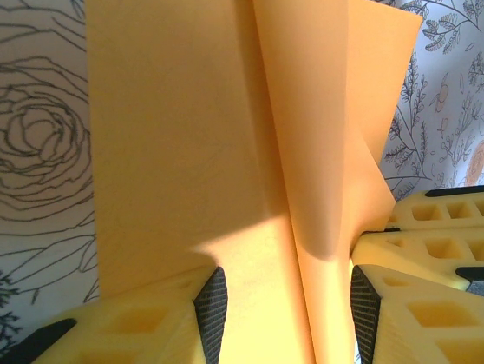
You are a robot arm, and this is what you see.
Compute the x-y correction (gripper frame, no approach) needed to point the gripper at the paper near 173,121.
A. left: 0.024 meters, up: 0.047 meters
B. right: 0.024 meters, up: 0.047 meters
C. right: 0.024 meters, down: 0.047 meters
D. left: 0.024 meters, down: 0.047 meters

A. left: 0.024 meters, up: 0.047 meters

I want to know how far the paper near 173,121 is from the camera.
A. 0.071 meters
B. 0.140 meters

A. 0.071 meters

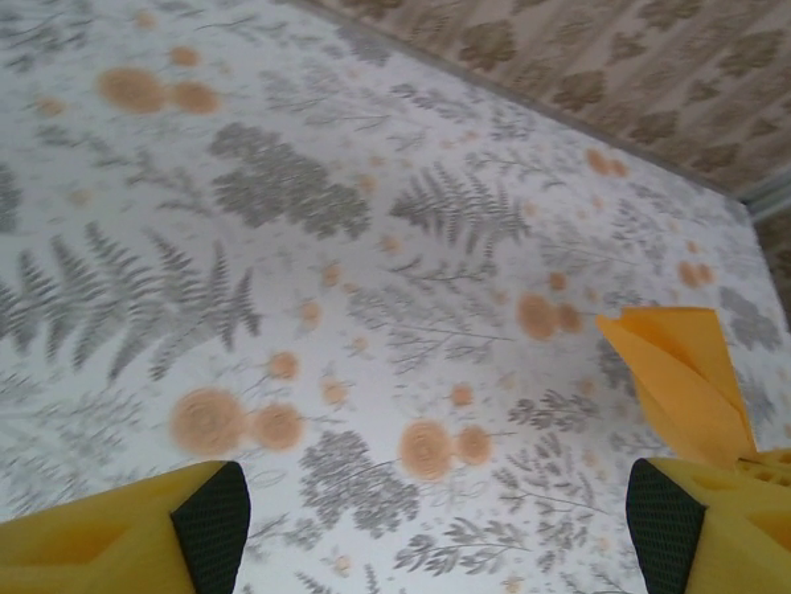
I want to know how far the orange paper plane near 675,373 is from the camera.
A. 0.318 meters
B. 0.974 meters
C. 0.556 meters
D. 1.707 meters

A. 0.318 meters

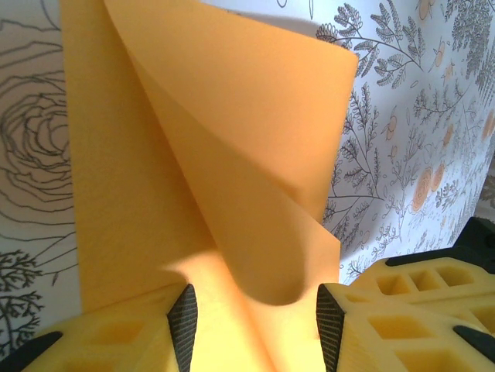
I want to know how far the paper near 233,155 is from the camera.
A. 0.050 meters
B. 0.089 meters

B. 0.089 meters

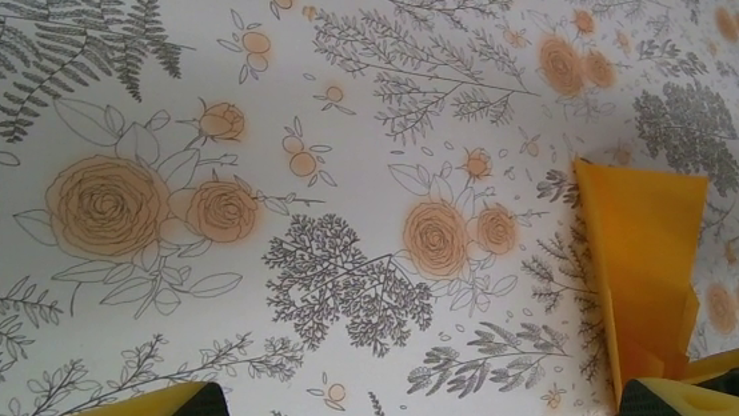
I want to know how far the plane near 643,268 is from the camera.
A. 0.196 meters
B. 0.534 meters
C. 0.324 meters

C. 0.324 meters

